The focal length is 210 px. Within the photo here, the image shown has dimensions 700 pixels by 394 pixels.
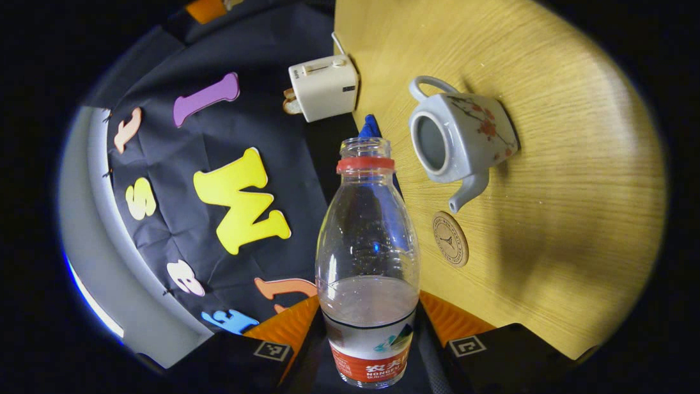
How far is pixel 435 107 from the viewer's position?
121 millimetres

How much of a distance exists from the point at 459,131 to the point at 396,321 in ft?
0.44

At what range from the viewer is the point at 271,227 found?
2.063ft

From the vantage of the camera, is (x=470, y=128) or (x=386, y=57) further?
(x=386, y=57)

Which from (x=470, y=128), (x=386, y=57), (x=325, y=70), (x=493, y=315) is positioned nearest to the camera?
(x=470, y=128)

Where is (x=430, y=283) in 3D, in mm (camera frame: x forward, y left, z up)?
(476, -214, -264)

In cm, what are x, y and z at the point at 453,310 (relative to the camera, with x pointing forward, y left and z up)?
(9.0, -5.9, -7.5)

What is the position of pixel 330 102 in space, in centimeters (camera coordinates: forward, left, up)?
(42.8, 5.1, 25.0)

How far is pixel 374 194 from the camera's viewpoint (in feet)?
0.33

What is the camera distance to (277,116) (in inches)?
22.68

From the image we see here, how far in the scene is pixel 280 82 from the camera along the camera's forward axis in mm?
559

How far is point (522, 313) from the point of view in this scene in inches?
5.42

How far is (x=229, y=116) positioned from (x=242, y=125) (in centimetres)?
6.9

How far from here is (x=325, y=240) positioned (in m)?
0.10

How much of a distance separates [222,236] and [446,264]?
0.71 metres

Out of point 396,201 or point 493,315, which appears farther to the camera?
point 493,315

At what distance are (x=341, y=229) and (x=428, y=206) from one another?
296mm

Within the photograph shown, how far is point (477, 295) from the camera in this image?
0.805 feet

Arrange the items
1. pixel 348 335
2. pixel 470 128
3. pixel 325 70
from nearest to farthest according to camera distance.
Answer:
pixel 348 335
pixel 470 128
pixel 325 70

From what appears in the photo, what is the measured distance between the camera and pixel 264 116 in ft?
1.87

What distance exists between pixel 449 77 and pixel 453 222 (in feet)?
0.74

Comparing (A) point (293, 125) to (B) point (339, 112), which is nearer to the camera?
(B) point (339, 112)

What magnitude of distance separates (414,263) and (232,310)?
1017 millimetres
